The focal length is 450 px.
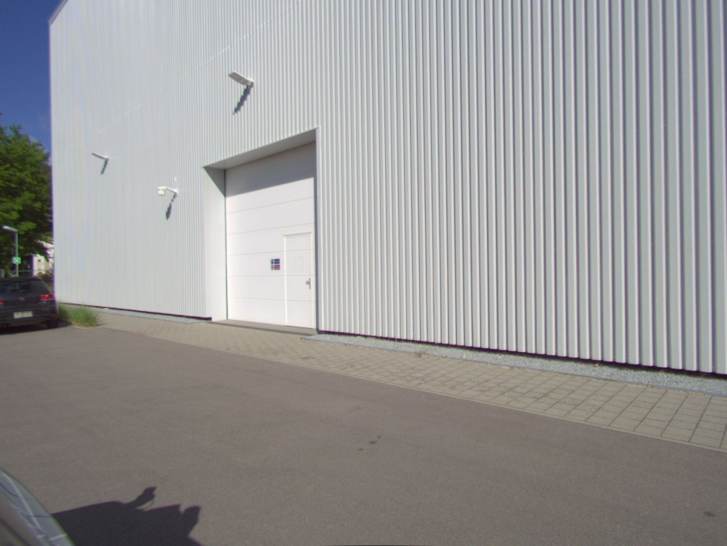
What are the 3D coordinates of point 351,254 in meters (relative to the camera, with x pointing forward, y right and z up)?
(9.00, -0.22, 0.37)

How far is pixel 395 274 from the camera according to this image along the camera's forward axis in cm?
825

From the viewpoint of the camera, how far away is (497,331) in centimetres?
682

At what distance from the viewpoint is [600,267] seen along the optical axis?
19.0 ft

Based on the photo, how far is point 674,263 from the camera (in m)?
5.28

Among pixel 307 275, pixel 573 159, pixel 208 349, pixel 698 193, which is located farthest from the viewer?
pixel 307 275

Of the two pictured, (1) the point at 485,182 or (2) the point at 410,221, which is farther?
(2) the point at 410,221

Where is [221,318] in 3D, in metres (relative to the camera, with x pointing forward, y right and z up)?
(13.51, -4.18, -1.29)

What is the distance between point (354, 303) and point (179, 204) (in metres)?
8.12

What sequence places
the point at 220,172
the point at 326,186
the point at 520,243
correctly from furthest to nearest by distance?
the point at 220,172
the point at 326,186
the point at 520,243

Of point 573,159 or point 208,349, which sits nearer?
point 573,159

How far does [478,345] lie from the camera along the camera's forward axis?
702cm

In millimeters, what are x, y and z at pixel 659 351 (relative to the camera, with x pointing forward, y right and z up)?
(5353, 3573, -918)

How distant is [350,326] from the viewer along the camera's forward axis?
9.03 meters

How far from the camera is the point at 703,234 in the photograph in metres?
5.08

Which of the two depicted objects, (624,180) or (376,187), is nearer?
(624,180)

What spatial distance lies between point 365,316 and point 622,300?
455 cm

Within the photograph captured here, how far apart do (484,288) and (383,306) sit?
2.15 m

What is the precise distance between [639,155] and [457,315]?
336 centimetres

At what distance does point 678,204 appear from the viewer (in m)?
5.21

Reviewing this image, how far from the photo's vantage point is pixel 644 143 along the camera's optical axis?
17.6ft

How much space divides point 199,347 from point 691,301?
8071 millimetres

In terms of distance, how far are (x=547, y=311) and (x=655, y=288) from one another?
1379mm
